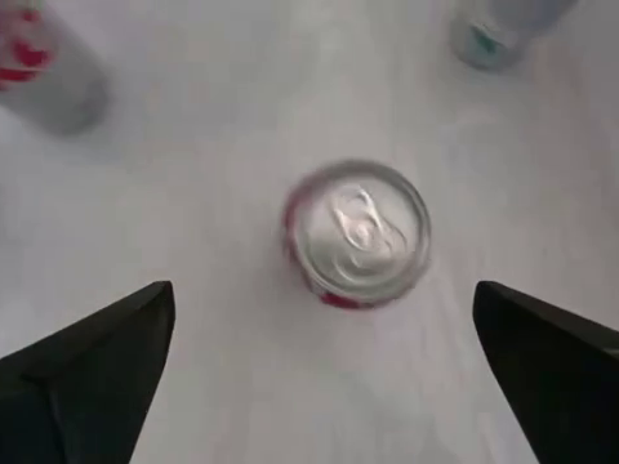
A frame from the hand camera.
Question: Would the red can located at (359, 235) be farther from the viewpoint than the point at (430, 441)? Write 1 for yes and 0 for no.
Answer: 0

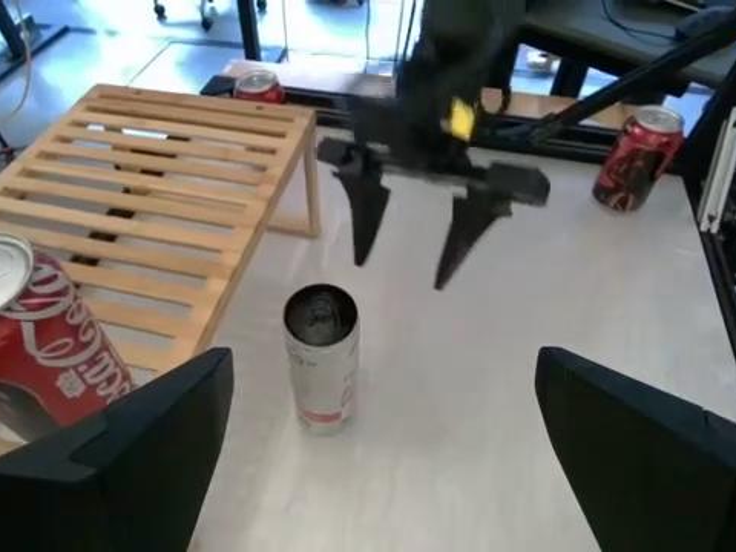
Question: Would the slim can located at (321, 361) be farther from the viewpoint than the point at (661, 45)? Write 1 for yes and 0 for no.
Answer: 0

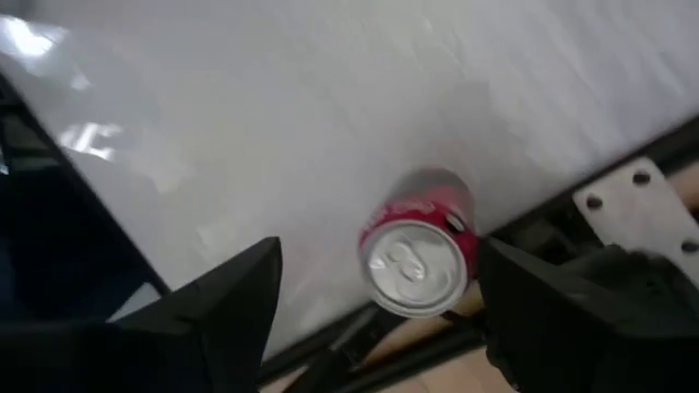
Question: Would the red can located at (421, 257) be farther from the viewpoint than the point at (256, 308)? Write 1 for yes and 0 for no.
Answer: 1

